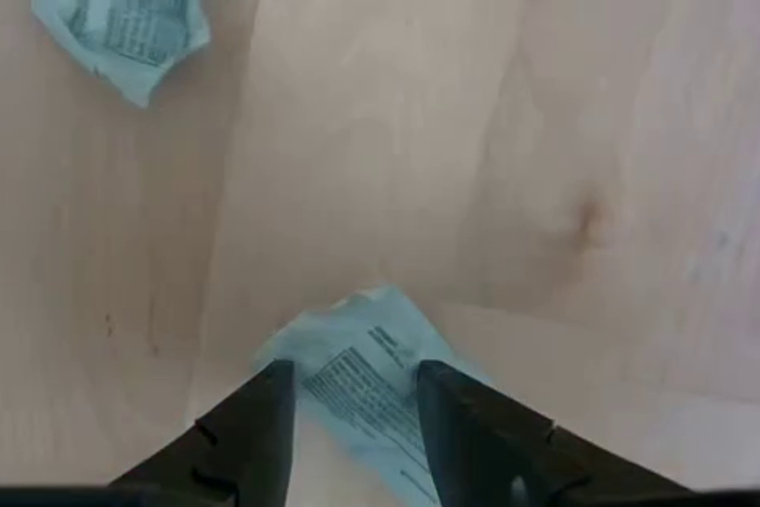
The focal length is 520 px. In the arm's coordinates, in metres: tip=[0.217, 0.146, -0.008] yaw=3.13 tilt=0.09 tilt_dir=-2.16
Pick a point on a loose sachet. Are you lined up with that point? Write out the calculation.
Loose sachet: pixel (374, 385)
Where the gripper would land: (354, 380)
Error right in the picture ≈ 0.005 m
Error up in the picture ≈ -0.002 m
Picture right, in the arm's axes = (cos(yaw), sin(yaw)) = (cos(3.13), sin(3.13)) = (-1.000, 0.012)
Picture up, in the arm's axes = (-sin(yaw), cos(yaw)) = (-0.012, -1.000)
Move = error right × picture right + error up × picture up = 0.005 × (-1.000, 0.012) + (-0.002) × (-0.012, -1.000) = (-0.005, 0.002) m
New position = tip + move = (0.217, 0.146) + (-0.005, 0.002) = (0.212, 0.148) m
Distance to move = √((-0.005)² + 0.002²) = 0.005 m
Lined up (within 0.02 m)? 0.005 < 0.02, so yes
